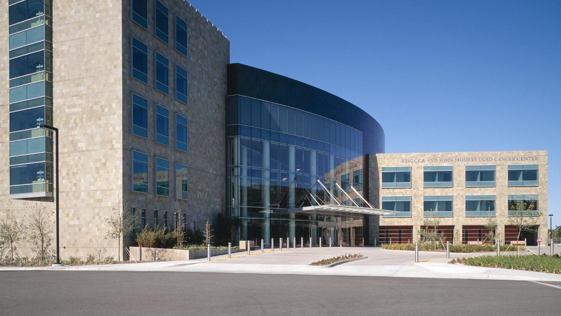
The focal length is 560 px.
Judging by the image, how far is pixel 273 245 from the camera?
4647 centimetres

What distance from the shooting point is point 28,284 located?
58.7 feet

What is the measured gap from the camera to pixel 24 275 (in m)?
22.2

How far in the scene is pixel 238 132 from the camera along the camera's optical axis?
152 ft

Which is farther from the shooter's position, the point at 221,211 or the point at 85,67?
the point at 221,211

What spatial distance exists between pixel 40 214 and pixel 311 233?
2429cm

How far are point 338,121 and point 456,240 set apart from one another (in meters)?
20.7

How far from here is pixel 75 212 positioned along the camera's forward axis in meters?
34.6

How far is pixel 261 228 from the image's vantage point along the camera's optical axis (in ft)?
153

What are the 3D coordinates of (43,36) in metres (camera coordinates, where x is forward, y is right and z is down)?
(35.59, -15.04, -7.72)

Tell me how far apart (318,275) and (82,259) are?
1821 centimetres

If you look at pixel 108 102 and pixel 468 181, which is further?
pixel 468 181

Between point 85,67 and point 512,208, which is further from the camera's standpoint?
point 512,208

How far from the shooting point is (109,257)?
33156mm

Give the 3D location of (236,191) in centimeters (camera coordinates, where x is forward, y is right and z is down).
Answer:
(4609, -361, 272)

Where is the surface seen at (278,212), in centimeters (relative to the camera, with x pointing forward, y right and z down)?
(4762, -16, 461)

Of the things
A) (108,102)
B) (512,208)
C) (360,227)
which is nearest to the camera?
(108,102)

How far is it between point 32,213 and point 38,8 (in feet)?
43.3

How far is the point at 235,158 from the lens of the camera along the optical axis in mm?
46156

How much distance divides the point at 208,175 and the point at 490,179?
3755 cm

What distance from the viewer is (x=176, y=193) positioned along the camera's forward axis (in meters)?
39.5

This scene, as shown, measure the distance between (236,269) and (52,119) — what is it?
18101mm

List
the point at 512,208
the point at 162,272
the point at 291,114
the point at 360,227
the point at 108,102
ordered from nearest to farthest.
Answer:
1. the point at 162,272
2. the point at 108,102
3. the point at 512,208
4. the point at 291,114
5. the point at 360,227
